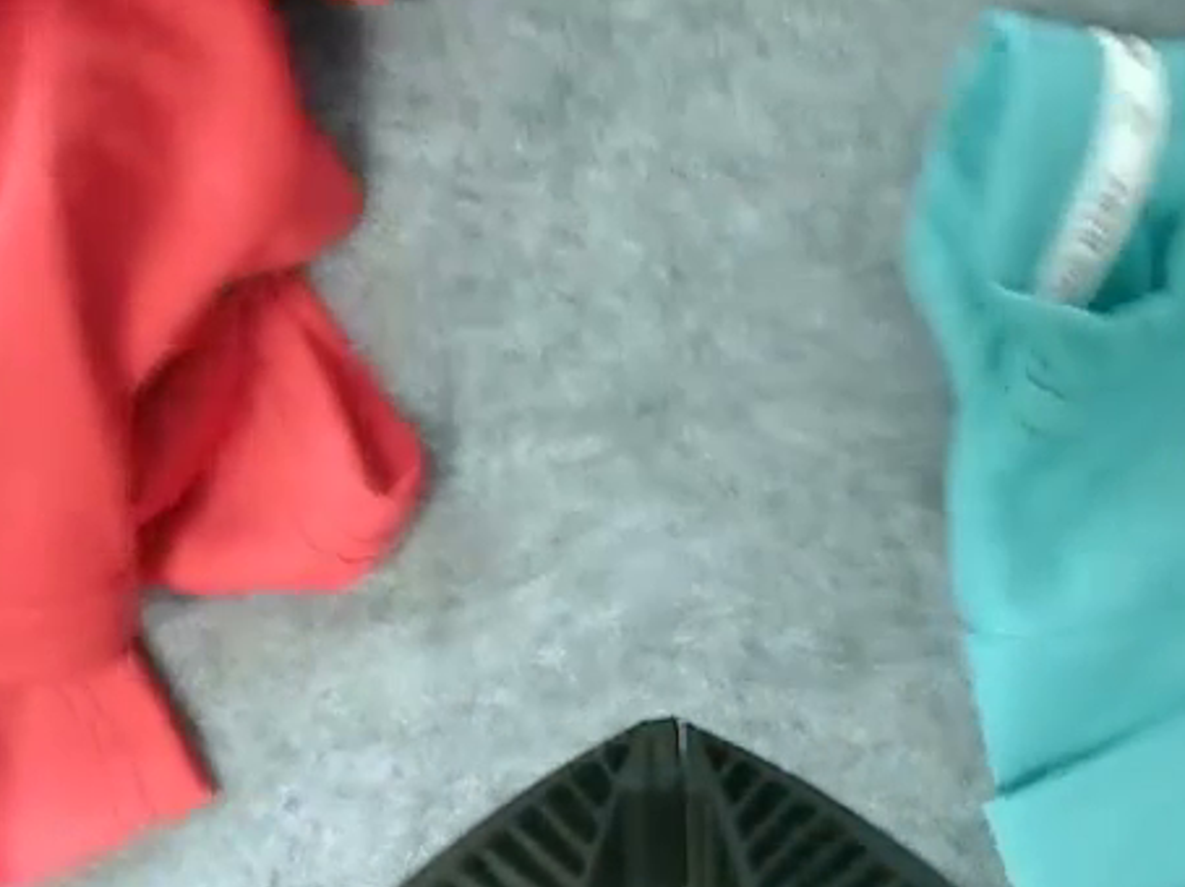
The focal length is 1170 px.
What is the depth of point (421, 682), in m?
0.25
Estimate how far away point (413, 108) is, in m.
0.24
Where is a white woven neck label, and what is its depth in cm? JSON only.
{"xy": [1134, 110], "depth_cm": 20.3}
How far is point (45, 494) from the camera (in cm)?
20.7
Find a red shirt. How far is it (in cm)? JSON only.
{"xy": [147, 408], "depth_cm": 22.5}
